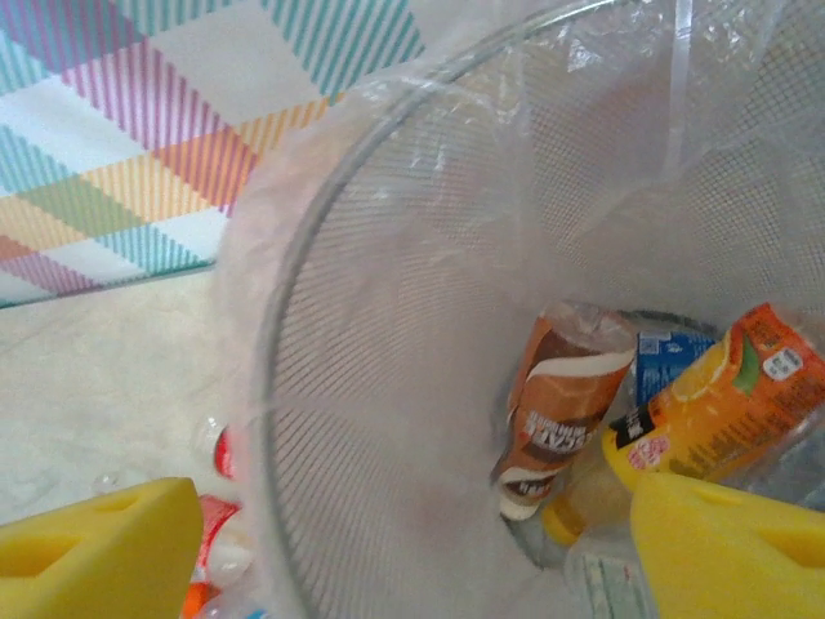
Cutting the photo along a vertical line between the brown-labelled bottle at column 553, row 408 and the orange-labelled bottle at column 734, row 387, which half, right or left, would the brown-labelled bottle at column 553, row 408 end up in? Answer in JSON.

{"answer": "left"}

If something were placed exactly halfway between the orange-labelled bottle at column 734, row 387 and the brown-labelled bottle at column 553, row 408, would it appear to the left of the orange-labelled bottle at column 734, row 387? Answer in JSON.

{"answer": "yes"}

